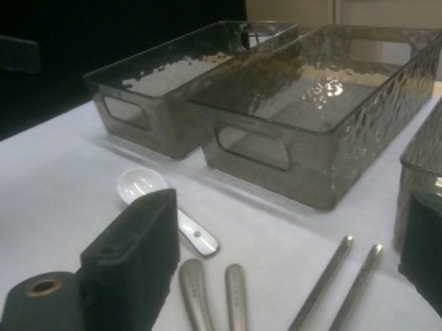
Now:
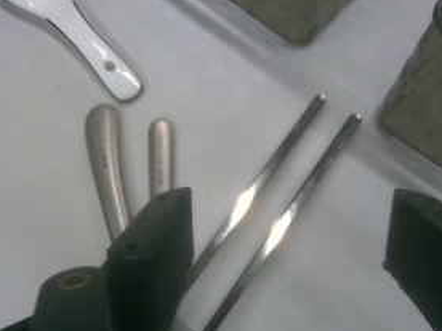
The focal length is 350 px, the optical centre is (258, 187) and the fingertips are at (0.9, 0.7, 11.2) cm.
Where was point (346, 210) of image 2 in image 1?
[388, 312]
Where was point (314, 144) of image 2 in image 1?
[350, 269]
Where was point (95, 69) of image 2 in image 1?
[187, 237]
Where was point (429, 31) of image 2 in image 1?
[403, 169]
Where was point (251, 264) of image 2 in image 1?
out of view
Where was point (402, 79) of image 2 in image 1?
[399, 209]
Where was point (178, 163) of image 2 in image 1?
[248, 293]
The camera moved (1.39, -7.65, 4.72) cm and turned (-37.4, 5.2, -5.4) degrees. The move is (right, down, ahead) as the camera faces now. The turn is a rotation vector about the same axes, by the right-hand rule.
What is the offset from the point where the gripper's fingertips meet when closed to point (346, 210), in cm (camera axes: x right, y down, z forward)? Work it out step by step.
Same point in image 1: (388, 312)
Lens distortion: small
With the camera's turn undone = (388, 312) rotated by (37.4, -5.2, 5.4) degrees = (349, 85)
Parallax in y = 85 − 210 = -125 px
Pixels from centre = 85 − 187 = -102 px
Depth = (focal length × move down − pixels from centre × move ahead) / parallax = (350 × (-7.65) − (-102) × 4.72) / (-125) = (-2677.5 − (-481.44)) / (-125) = -2196.06 / (-125) = 17.6 cm
Right of the camera = (x − centre x) × depth / focal length = (346 − 258) × 17.6 / 350 = 4.4 cm
Down from the camera = (y − centre y) × depth / focal length = (210 − 187) × 17.6 / 350 = 1.2 cm
From the fingertips = (right, down, depth) − fingertips = (4.4, 1.2, 17.6) − (0.9, 0.7, 11.2) = (3.5, 0.5, 6.4) cm
Is that point where the fingertips would close? no
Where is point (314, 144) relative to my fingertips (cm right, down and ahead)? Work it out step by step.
Same point in image 1: (350, 269)
Lens distortion: small
With the camera's turn undone = (350, 269) rotated by (37.4, -5.2, 5.4) degrees = (323, 38)
Parallax in y = 38 − 144 = -106 px
Pixels from centre = 38 − 187 = -149 px
Depth = (focal length × move down − pixels from centre × move ahead) / parallax = (350 × (-7.65) − (-149) × 4.72) / (-106) = (-2677.5 − (-703.28)) / (-106) = -1974.22 / (-106) = 18.6 cm
Right of the camera = (x − centre x) × depth / focal length = (314 − 258) × 18.6 / 350 = 3.0 cm
Down from the camera = (y − centre y) × depth / focal length = (144 − 187) × 18.6 / 350 = -2.3 cm
From the fingertips = (right, down, depth) − fingertips = (3.0, -2.3, 18.6) − (0.9, 0.7, 11.2) = (2.1, -3.0, 7.4) cm
Is that point where the fingertips would close? no
